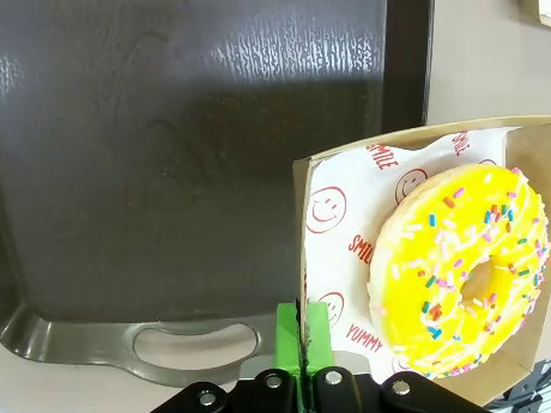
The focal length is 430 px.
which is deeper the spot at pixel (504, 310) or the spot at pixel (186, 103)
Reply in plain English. The spot at pixel (186, 103).
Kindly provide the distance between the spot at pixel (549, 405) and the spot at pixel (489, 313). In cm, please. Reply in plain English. Around 74.0 centimetres, point to point.
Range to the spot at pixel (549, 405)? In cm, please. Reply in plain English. Somewhere near 65.7 centimetres.
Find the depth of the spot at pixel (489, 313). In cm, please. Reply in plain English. Estimated at 16.4 centimetres.
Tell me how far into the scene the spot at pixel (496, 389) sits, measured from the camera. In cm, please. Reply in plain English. Somewhere near 18.2 centimetres.
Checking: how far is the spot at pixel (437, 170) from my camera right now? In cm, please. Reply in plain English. Somewhere near 14.9 centimetres.
